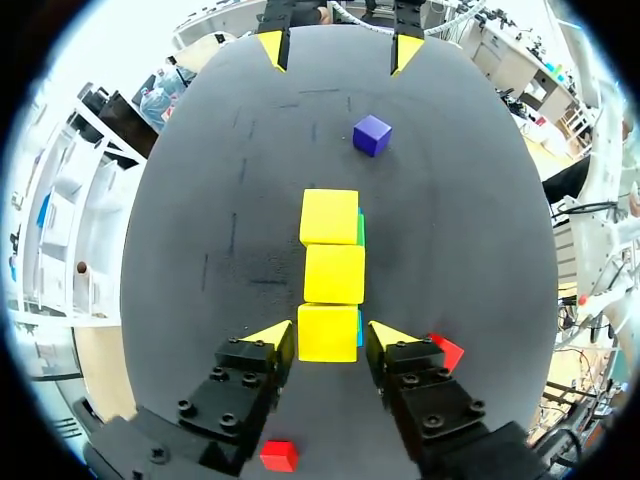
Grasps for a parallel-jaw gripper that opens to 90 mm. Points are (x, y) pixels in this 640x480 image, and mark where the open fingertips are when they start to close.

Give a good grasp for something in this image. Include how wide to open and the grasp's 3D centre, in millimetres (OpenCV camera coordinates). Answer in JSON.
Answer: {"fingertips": [[352, 128], [389, 153]], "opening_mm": 55, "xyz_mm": [47, -120, 217]}

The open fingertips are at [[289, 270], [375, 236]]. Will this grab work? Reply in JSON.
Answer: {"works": true}

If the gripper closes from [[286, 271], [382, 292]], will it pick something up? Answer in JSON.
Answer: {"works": true}

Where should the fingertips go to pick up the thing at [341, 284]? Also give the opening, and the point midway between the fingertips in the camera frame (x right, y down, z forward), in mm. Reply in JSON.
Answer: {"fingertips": [[291, 253], [374, 253]], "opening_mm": 56, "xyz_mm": [2, 6, 139]}

